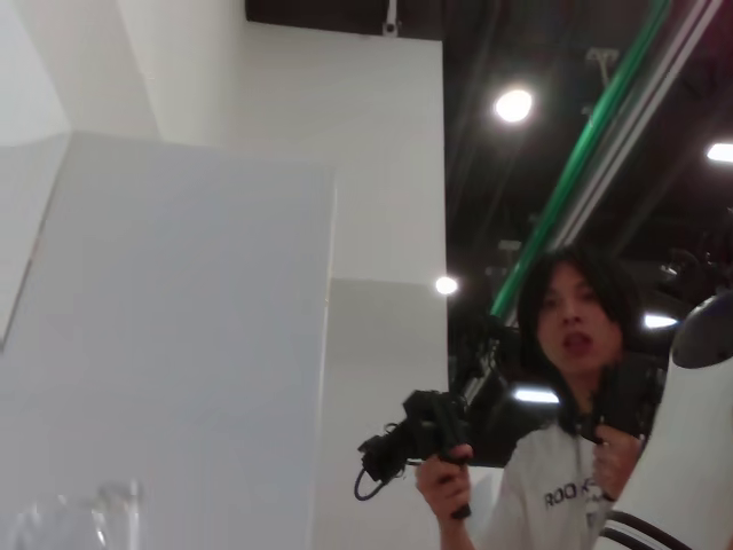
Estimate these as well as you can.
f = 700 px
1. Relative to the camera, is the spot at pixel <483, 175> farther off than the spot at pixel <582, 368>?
yes
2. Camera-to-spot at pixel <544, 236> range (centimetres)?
about 385 cm
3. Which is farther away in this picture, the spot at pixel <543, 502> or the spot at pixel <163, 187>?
the spot at pixel <543, 502>
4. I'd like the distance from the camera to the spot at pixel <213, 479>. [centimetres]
about 76 cm
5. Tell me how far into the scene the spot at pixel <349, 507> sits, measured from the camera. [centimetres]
about 171 cm
